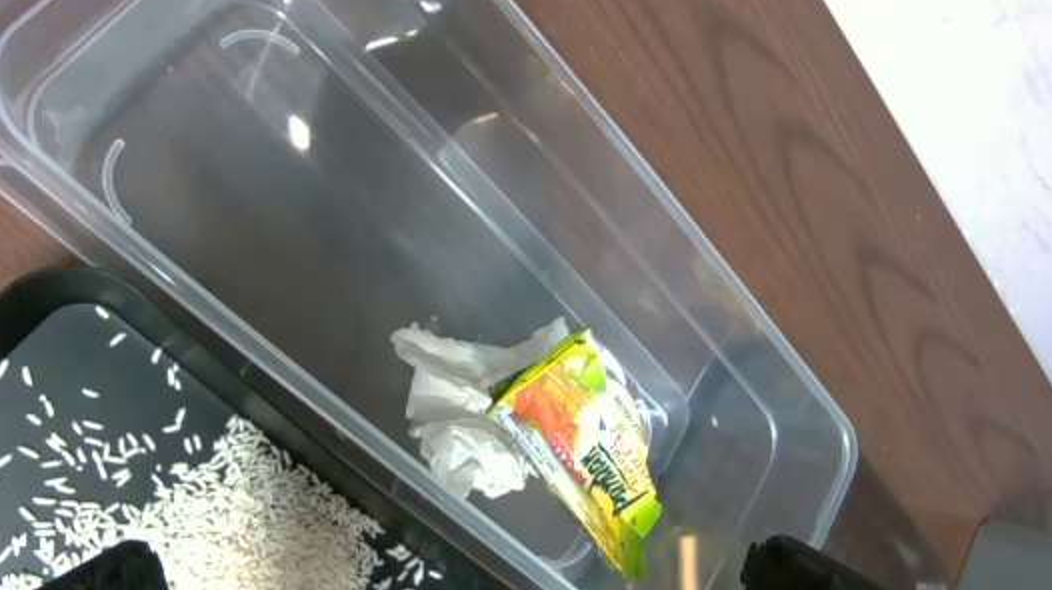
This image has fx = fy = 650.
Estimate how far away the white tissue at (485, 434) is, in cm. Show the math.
Physical size ~ 6.5 cm
Edges: (481, 345), (489, 496)
Size in pixels = sqrt((489 - 481)**2 + (496 - 345)**2) = 151 px
Distance = focal length * physical size / size in pixels = 650 * 6.5 / 151 = 28.0 cm
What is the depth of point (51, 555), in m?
0.23
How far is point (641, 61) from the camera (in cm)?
36.2
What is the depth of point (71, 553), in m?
0.23
